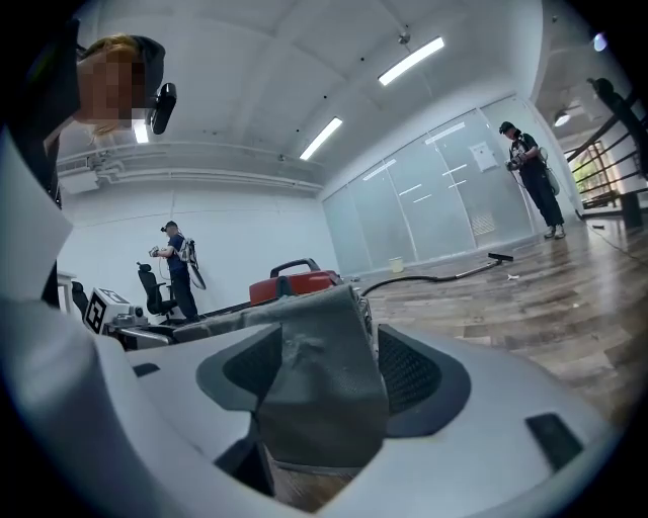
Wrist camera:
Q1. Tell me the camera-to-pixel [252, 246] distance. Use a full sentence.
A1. From where the picture was taken, pixel [252, 246] is about 3.26 m away.

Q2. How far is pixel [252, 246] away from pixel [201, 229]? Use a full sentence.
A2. Pixel [201, 229] lies at a distance from pixel [252, 246] of about 1.15 m.

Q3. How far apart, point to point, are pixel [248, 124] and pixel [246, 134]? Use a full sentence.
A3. The distance from pixel [248, 124] to pixel [246, 134] is 0.27 m.

